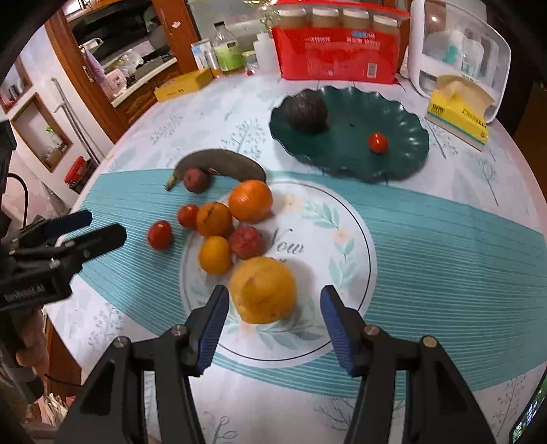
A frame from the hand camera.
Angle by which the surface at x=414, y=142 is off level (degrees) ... 26
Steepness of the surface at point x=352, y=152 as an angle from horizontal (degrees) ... 1
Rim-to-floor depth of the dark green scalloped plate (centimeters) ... 1.9
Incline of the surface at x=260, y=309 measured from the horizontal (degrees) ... 48
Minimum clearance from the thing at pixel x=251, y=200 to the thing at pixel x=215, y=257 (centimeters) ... 2.3
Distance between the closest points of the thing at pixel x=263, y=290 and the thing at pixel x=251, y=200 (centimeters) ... 5.4
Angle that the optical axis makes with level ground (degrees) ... 57
